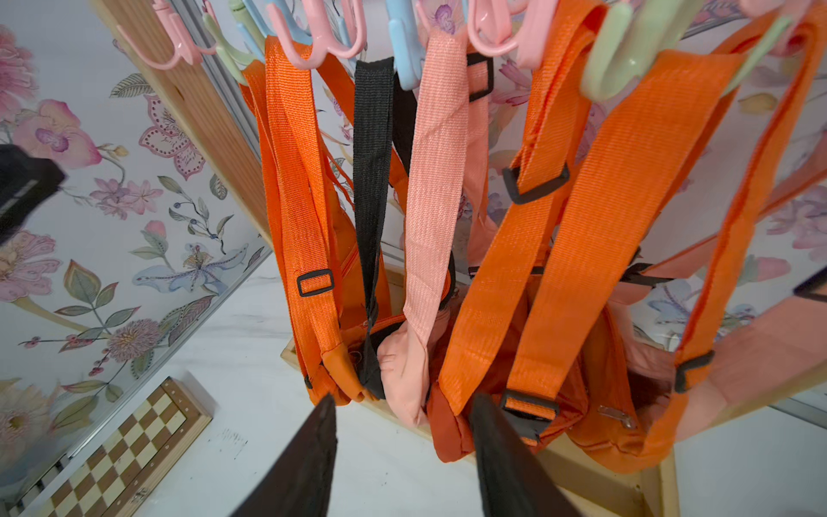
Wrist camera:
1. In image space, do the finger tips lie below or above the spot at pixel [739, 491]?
above
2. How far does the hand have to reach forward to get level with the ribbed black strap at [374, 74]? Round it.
16 cm
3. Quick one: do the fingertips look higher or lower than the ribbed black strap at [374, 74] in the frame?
lower
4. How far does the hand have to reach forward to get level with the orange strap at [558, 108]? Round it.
8 cm
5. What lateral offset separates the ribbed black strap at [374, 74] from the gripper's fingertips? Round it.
left by 2 cm
